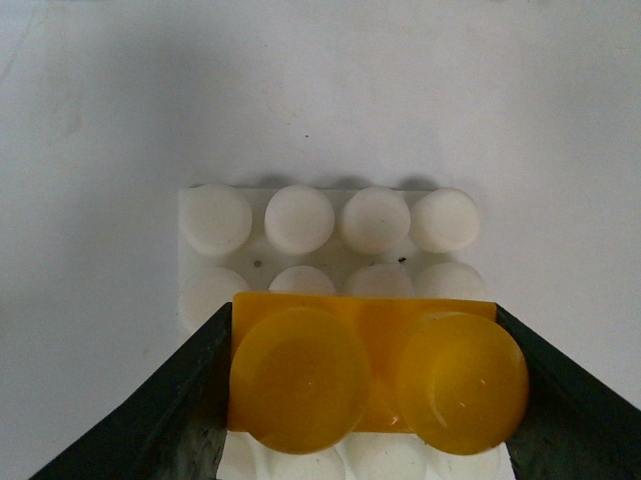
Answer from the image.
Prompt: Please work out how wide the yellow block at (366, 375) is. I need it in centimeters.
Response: Approximately 2.8 cm.

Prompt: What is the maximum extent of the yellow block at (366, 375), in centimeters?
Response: Approximately 5.6 cm.

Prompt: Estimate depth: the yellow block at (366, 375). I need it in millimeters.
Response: Approximately 75 mm.

